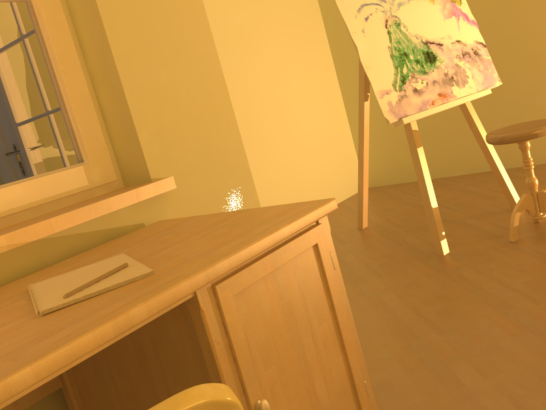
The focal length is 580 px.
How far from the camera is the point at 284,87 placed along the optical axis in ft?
15.4

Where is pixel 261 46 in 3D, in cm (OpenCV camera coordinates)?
(-9, -124, 452)

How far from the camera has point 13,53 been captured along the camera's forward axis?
1.72 metres

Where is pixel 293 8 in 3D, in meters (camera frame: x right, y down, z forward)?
(0.18, -1.68, 4.90)

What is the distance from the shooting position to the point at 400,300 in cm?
256

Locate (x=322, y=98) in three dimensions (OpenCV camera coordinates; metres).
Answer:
(0.44, -0.94, 5.09)

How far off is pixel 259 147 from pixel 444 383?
284 cm

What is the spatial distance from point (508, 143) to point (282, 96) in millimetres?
2270

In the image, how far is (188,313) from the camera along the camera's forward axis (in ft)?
3.71

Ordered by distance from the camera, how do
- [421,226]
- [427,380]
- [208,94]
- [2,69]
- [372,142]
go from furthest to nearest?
[372,142], [421,226], [208,94], [427,380], [2,69]

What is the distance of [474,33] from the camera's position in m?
3.42

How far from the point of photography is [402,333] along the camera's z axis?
7.32 feet

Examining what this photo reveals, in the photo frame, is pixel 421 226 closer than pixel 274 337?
No

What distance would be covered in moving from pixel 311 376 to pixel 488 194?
10.0ft

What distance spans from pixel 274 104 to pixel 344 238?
1.33 metres

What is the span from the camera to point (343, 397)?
137 centimetres

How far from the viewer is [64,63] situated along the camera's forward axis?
5.95 feet

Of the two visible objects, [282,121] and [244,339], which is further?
[282,121]

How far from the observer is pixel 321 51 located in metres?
5.15

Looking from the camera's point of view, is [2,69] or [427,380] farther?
[427,380]

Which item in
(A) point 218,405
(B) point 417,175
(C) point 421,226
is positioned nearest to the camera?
(A) point 218,405

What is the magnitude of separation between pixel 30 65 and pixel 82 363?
903mm

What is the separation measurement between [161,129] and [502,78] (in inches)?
133
